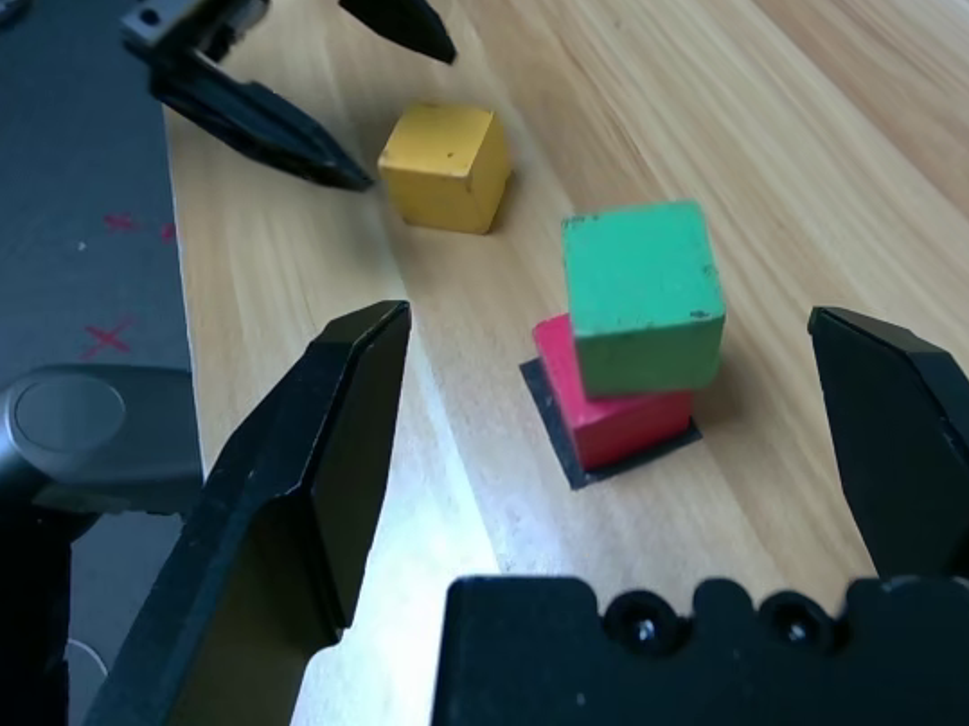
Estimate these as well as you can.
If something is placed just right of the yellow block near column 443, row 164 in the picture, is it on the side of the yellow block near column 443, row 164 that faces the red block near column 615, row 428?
Yes
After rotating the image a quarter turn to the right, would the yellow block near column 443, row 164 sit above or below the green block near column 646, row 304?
Above
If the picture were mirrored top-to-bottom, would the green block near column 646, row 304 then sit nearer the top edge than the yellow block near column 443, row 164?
Yes
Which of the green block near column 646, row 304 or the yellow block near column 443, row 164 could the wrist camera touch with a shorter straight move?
The green block
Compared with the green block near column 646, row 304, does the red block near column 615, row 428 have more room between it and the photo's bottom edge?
No
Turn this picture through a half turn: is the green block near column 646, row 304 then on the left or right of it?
Left
